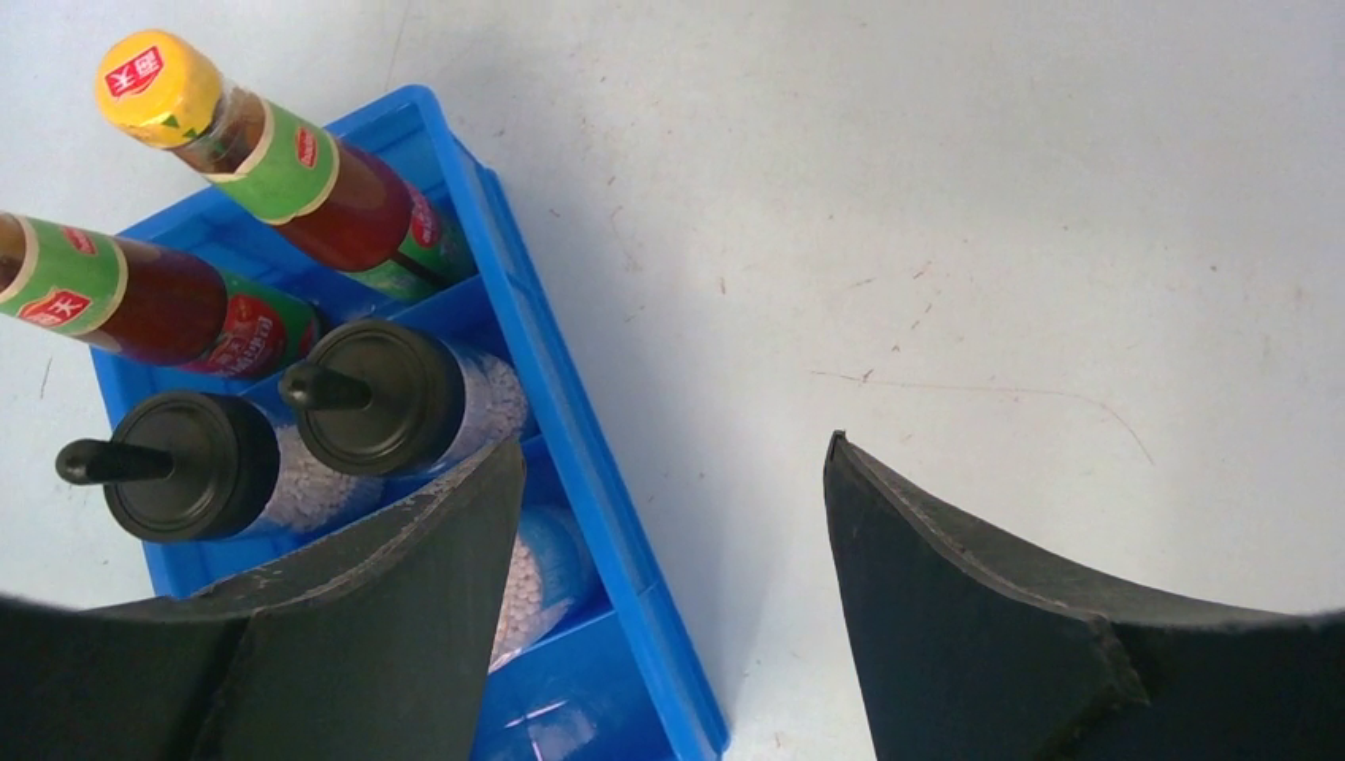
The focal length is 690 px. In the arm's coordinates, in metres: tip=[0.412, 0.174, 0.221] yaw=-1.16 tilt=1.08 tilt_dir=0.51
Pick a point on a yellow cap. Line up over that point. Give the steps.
Yellow cap: pixel (160, 83)
Where the gripper would land: (741, 483)
Gap right in the image ≈ -0.155 m
Gap up in the image ≈ 0.111 m
Image right, in the arm's axes = (cos(yaw), sin(yaw)) = (cos(-1.16), sin(-1.16)) = (0.399, -0.917)
Image up, in the arm's axes = (-sin(yaw), cos(yaw)) = (0.917, 0.399)
Move = gap right · image right + gap up · image up = -0.155 · (0.399, -0.917) + 0.111 · (0.917, 0.399) = (0.040, 0.186) m
New position = tip + move = (0.412, 0.174) + (0.040, 0.186) = (0.452, 0.360) m
Distance to move = √(0.040² + 0.186²) = 0.190 m
Already lined up (within 0.02 m)? 0.190 ≥ 0.02, so no
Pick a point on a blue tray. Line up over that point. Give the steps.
Blue tray: pixel (600, 696)
Where the gripper would land: (741, 483)
Gap right in the image ≈ -0.071 m
Gap up in the image ≈ -0.106 m
Image right, in the arm's axes = (cos(yaw), sin(yaw)) = (cos(-1.16), sin(-1.16)) = (0.399, -0.917)
Image up, in the arm's axes = (-sin(yaw), cos(yaw)) = (0.917, 0.399)
Move = gap right · image right + gap up · image up = -0.071 · (0.399, -0.917) + (-0.106) · (0.917, 0.399) = (-0.126, 0.023) m
New position = tip + move = (0.412, 0.174) + (-0.126, 0.023) = (0.286, 0.197) m
Distance to move = √((-0.126)² + 0.023²) = 0.128 m
Already lined up (within 0.02 m)? 0.128 ≥ 0.02, so no
